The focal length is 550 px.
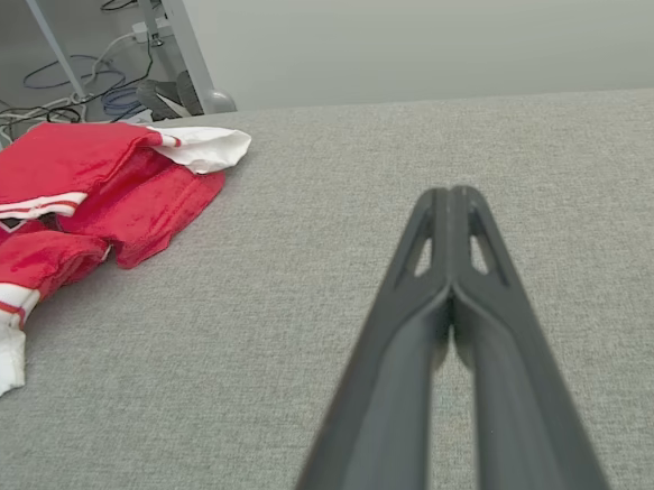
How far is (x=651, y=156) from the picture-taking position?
32.6 centimetres

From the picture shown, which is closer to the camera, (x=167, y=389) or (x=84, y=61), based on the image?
(x=167, y=389)

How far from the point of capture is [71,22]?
1.932 meters

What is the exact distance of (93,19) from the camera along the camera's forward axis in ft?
6.278

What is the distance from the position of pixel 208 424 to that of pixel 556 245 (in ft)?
0.641

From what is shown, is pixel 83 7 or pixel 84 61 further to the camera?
pixel 83 7

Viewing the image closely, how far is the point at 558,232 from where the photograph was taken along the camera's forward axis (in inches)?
11.68

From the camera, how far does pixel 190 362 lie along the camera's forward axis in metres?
0.297

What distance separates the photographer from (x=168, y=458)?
10.41 inches

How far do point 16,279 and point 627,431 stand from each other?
0.301m

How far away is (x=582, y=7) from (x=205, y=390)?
0.554 meters

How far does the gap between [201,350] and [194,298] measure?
37 millimetres

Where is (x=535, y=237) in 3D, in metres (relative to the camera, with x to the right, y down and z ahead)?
(0.117, -0.004, 0.298)

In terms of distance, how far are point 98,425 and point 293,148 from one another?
0.223 m

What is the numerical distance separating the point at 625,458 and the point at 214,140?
1.028 feet

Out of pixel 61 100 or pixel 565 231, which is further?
pixel 61 100

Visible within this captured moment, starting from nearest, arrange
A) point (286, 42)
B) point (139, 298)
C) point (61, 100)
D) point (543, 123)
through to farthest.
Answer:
point (139, 298) < point (543, 123) < point (286, 42) < point (61, 100)

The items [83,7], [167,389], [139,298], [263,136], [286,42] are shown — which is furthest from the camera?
[83,7]

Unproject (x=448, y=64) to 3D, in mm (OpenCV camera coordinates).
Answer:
(150, -228, 658)

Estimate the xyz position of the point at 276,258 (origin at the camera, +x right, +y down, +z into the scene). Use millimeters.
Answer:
(-28, 7, 334)

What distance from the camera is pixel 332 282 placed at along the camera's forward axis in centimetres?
31.0

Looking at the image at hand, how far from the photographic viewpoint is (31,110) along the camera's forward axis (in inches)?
55.15

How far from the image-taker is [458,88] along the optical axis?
0.674m
